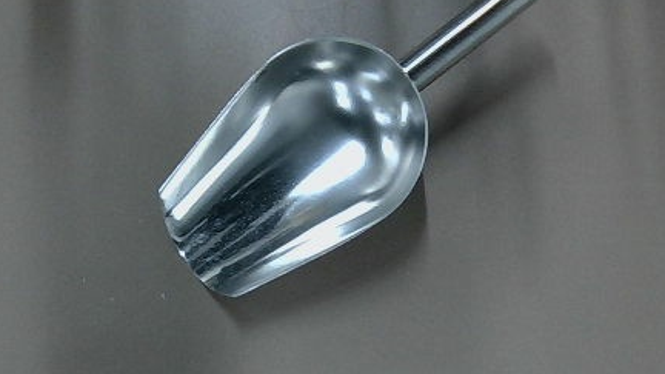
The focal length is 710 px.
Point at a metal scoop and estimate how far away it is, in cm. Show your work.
Location: (313, 156)
Edges: (308, 40), (423, 155)
Size in pixels = √((423 − 308)² + (155 − 40)²) = 163 px
Real size ≈ 8.0 cm
Distance = focal length × real size / size in pixels = 710 × 8.0 / 163 = 34.8 cm
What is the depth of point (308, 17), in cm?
39.2
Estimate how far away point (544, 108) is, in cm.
38.0
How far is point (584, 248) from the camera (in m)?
0.37
